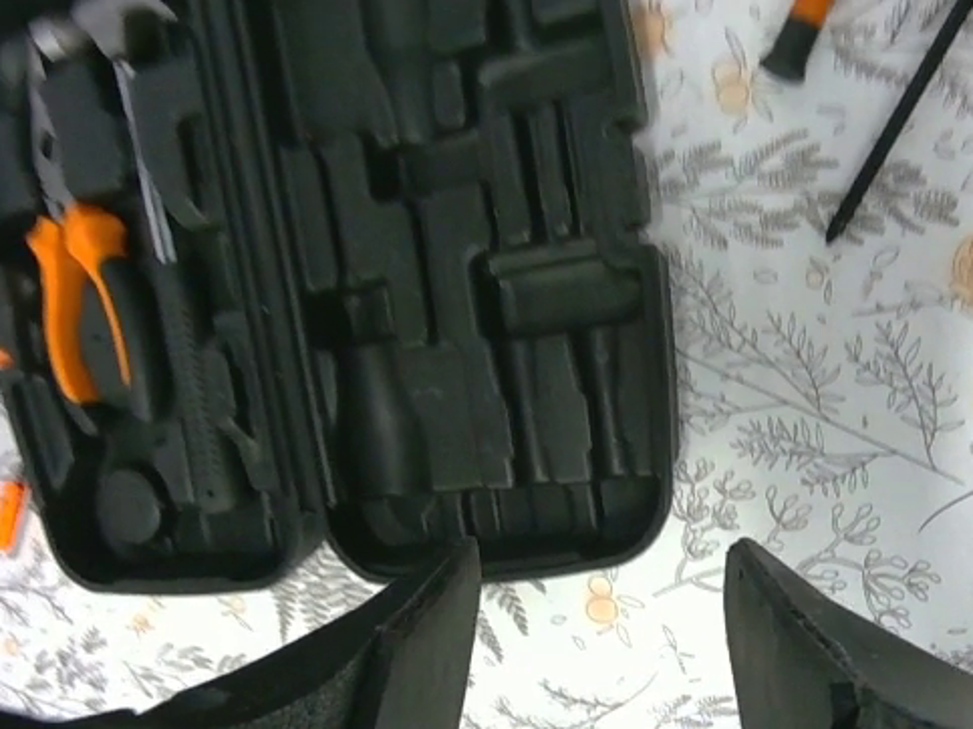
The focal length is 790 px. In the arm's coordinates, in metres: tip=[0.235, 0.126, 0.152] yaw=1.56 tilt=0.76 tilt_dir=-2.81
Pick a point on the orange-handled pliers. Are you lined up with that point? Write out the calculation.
Orange-handled pliers: at (75, 238)
Spot straight below the gripper: (728, 446)
Error right in the image ≈ -0.266 m
Error up in the image ≈ 0.079 m
Image right, in the arm's axes = (cos(yaw), sin(yaw)) = (cos(1.56), sin(1.56)) = (0.011, 1.000)
Image up, in the arm's axes = (-sin(yaw), cos(yaw)) = (-1.000, 0.011)
Move = error right × image right + error up × image up = -0.266 × (0.011, 1.000) + 0.079 × (-1.000, 0.011) = (-0.082, -0.265) m
New position = tip + move = (0.235, 0.126) + (-0.082, -0.265) = (0.153, -0.139) m
Distance to move = √((-0.082)² + (-0.265)²) = 0.277 m
Lined up (within 0.02 m)? 0.277 ≥ 0.02, so no
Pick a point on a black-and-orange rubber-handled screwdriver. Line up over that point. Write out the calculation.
Black-and-orange rubber-handled screwdriver: at (790, 51)
Spot straight below the gripper: (728, 446)
Error right in the image ≈ 0.019 m
Error up in the image ≈ 0.128 m
Image right, in the arm's axes = (cos(yaw), sin(yaw)) = (cos(1.56), sin(1.56)) = (0.011, 1.000)
Image up, in the arm's axes = (-sin(yaw), cos(yaw)) = (-1.000, 0.011)
Move = error right × image right + error up × image up = 0.019 × (0.011, 1.000) + 0.128 × (-1.000, 0.011) = (-0.128, 0.020) m
New position = tip + move = (0.235, 0.126) + (-0.128, 0.020) = (0.107, 0.146) m
Distance to move = √((-0.128)² + 0.020²) = 0.130 m
Already lined up (within 0.02 m)? 0.130 ≥ 0.02, so no
